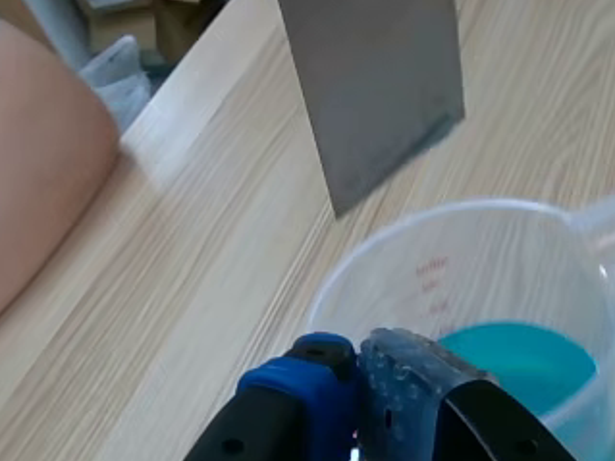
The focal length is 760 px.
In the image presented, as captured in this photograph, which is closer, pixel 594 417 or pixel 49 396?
pixel 594 417

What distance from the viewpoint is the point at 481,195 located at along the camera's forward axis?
37.5cm

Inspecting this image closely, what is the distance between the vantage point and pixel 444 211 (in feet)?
0.806

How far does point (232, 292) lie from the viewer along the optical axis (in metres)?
0.389

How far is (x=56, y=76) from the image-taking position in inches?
20.03

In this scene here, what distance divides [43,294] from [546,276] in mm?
312

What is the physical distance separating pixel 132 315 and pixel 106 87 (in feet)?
5.504

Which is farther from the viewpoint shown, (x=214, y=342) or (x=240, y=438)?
(x=214, y=342)

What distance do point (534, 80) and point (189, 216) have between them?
0.684ft

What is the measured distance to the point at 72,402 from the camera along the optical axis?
371 mm

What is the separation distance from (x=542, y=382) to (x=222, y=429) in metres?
0.201

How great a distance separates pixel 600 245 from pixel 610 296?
16 millimetres

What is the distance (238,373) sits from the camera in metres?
0.346

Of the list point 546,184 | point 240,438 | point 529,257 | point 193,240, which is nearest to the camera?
point 240,438

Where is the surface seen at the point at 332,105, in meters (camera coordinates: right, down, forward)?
(0.005, -0.025, 0.157)

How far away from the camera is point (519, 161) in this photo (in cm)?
38.5

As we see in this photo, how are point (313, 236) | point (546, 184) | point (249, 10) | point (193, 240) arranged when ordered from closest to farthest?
point (546, 184), point (313, 236), point (193, 240), point (249, 10)

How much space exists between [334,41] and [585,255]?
0.114 metres

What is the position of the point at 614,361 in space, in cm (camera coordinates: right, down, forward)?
(7.6, 3.2, 18.5)

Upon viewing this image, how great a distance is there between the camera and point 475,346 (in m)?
0.273

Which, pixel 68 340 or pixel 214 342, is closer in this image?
pixel 214 342

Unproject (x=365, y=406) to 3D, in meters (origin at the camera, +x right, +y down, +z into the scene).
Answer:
(0.008, 0.025, 0.107)

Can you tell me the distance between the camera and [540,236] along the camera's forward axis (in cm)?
23.6
